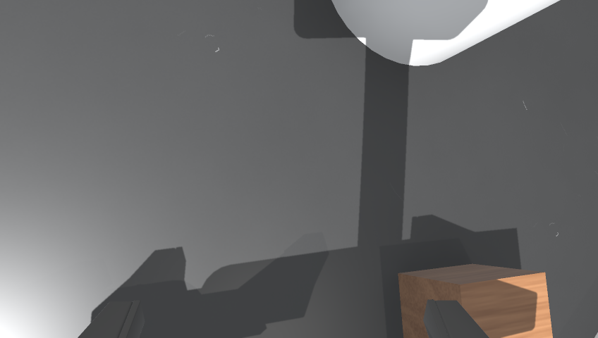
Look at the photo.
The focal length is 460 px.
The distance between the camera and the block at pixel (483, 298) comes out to seventeen centimetres.
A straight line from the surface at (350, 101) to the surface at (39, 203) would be thirteen centimetres long.
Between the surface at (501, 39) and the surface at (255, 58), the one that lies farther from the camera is the surface at (501, 39).
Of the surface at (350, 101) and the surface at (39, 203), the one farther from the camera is the surface at (350, 101).
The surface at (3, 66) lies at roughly sixteen centimetres from the camera.
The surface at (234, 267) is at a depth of eighteen centimetres.
